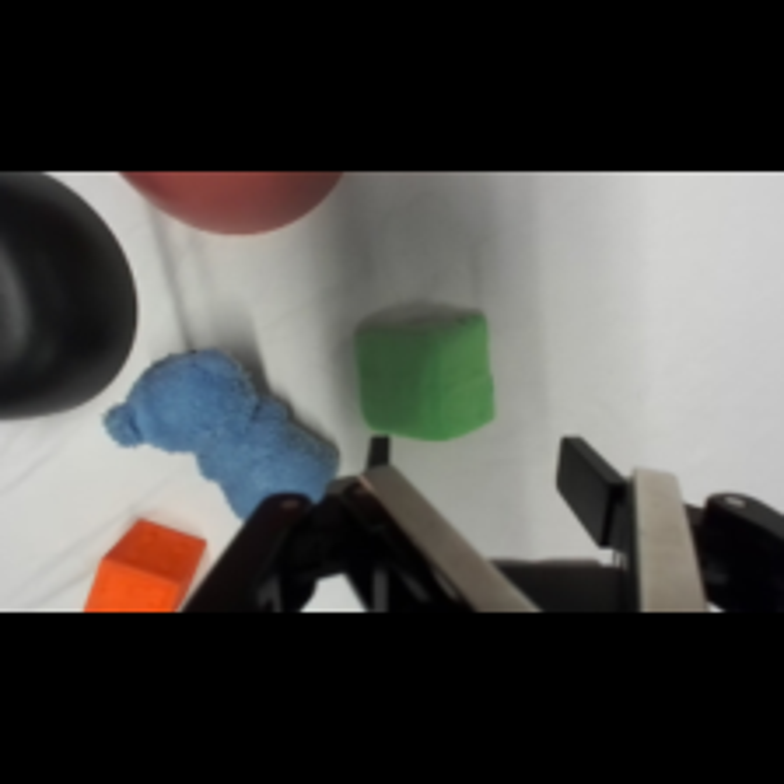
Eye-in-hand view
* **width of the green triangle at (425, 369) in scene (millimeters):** 95
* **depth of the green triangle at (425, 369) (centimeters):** 27.7
